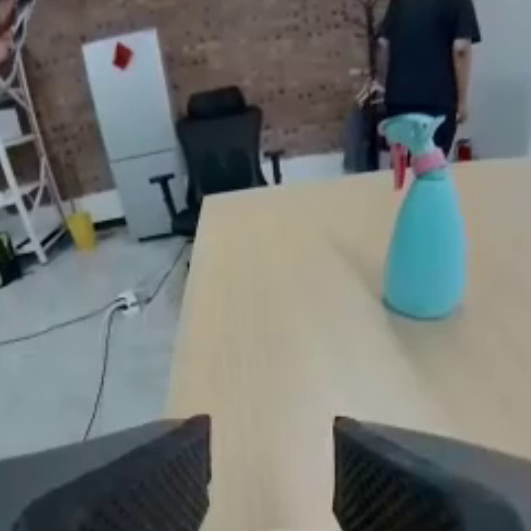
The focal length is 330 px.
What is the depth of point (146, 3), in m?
2.222
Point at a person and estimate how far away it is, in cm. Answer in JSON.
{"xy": [424, 71], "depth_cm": 151.7}
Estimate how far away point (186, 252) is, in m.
2.270
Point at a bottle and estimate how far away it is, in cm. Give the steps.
Position in the image: (419, 228)
Endpoints: (396, 217), (460, 216)
Span in pixels = sqrt((460 - 396)**2 + (217 - 216)**2) = 64 px
Real span ~ 5.7 cm
Depth = focal length * real span / span in pixels = 330 * 5.7 / 64 = 29.4 cm
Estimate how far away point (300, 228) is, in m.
0.541
